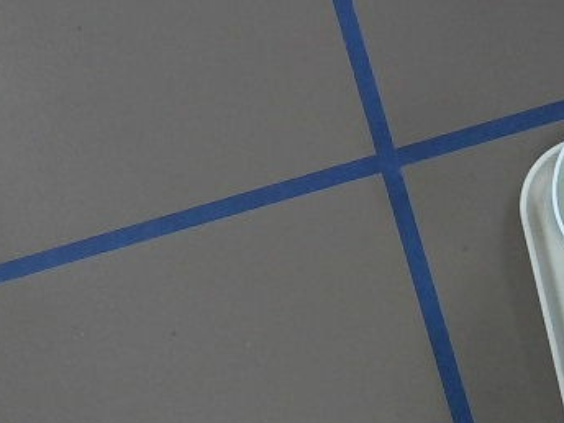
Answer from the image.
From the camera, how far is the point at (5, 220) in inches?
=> 17
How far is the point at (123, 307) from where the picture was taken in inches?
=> 16
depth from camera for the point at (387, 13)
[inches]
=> 16
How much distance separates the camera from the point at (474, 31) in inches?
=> 16
